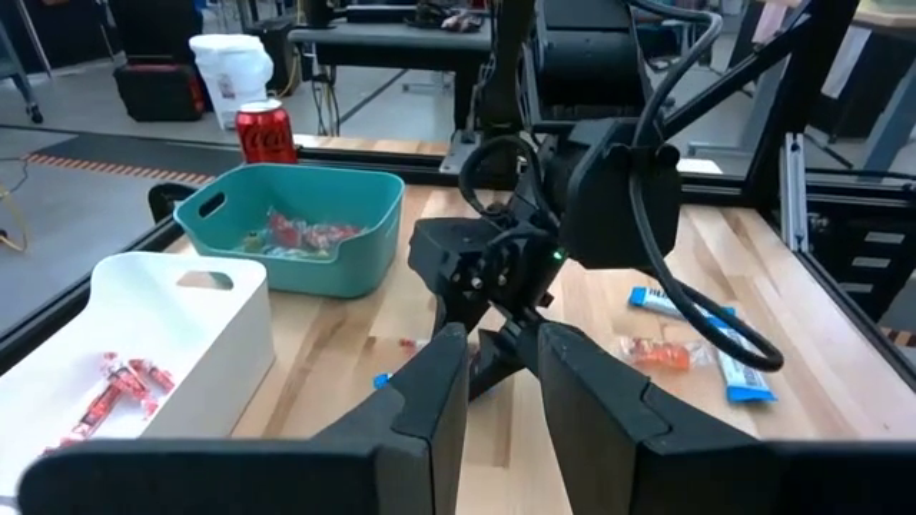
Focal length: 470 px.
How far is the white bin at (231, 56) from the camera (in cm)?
332.3
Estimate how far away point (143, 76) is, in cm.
333.7
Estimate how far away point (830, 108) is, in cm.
328.1
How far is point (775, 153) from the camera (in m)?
0.591
